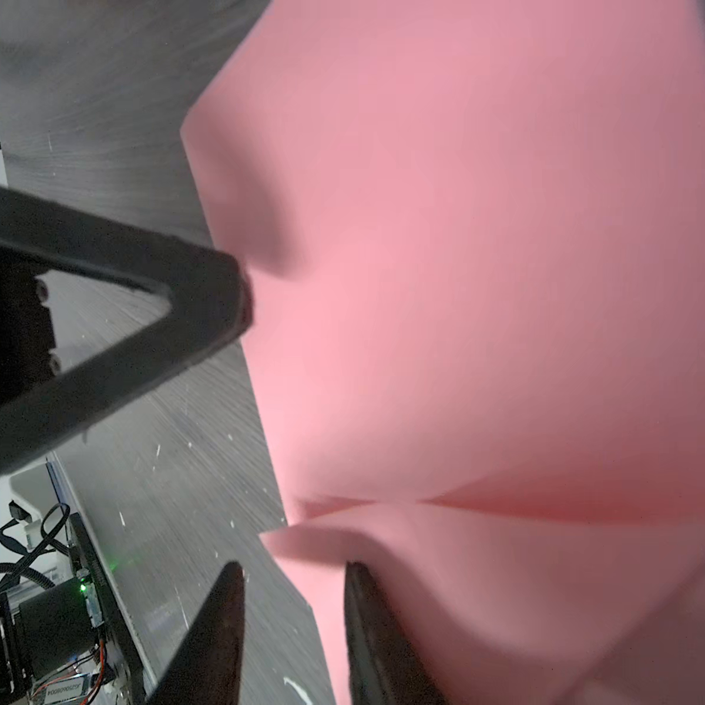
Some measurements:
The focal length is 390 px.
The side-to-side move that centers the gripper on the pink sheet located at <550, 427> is 1.5 in to the right.
